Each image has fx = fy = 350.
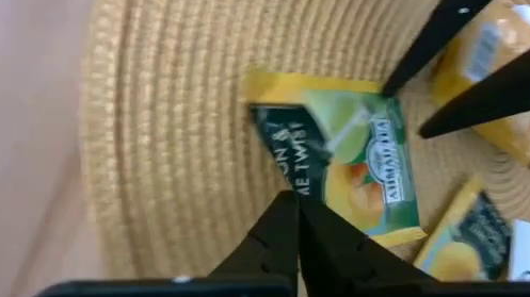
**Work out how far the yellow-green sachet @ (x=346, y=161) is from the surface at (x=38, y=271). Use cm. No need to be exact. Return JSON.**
{"result_cm": 10}

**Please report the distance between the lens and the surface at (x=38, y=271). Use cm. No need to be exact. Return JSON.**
{"result_cm": 9}

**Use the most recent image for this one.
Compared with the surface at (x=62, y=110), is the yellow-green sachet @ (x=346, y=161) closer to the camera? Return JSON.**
{"result": false}

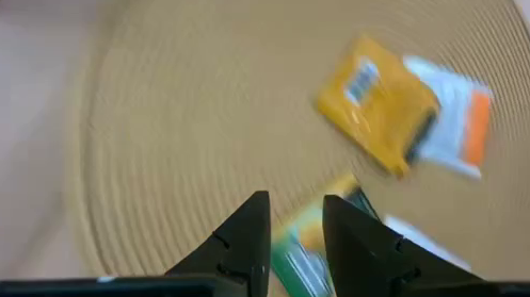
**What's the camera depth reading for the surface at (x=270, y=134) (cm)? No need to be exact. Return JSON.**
{"result_cm": 20}

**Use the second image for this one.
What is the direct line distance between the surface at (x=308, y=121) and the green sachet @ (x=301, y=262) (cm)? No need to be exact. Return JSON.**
{"result_cm": 8}

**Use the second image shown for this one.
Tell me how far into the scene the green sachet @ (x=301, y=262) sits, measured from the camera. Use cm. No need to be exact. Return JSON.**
{"result_cm": 20}

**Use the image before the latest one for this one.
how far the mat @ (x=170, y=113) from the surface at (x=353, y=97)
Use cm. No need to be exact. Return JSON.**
{"result_cm": 7}

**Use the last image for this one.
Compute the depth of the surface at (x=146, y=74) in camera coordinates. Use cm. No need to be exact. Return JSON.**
{"result_cm": 18}

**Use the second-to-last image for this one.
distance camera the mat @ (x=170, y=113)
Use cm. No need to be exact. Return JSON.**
{"result_cm": 10}

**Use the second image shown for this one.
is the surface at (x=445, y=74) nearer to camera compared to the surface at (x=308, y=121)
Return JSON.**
{"result": false}

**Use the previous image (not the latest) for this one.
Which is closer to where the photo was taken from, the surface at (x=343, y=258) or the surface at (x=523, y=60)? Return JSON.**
{"result": "surface at (x=343, y=258)"}

